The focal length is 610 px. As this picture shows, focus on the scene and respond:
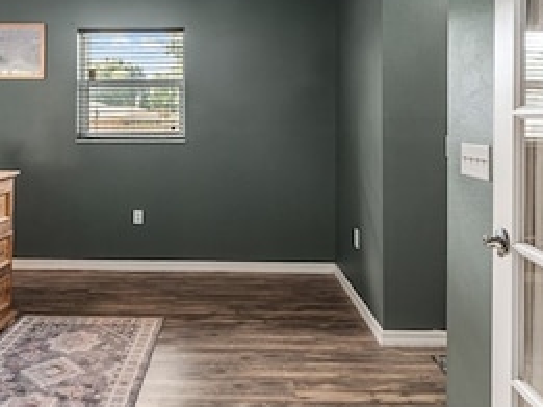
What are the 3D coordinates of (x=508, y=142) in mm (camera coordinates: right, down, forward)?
(613, -171, 1646)

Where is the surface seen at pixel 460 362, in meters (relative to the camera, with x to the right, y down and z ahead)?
(0.67, 0.55, 2.37)

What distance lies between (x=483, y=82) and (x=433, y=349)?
186 centimetres

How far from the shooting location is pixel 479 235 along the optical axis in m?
2.13

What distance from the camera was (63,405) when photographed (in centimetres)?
267

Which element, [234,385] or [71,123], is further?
[71,123]

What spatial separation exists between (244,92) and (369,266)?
5.96 feet

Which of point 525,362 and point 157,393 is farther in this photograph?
point 157,393

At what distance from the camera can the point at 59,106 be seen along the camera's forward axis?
4829mm

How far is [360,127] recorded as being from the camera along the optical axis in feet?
13.5

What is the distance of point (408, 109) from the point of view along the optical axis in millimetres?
3518

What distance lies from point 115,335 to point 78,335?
21cm

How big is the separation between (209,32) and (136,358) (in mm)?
2723

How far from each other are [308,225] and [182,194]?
1068mm

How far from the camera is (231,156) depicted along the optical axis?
500 centimetres

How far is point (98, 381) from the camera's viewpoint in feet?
9.54

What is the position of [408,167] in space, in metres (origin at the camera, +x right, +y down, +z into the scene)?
(0.76, -0.23, 3.54)

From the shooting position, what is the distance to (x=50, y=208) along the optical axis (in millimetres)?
4925

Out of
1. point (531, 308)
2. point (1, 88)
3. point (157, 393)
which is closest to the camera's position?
point (531, 308)

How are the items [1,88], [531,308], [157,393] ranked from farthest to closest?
1. [1,88]
2. [157,393]
3. [531,308]

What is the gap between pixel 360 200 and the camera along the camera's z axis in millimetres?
4231

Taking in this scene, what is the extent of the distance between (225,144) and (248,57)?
74 centimetres
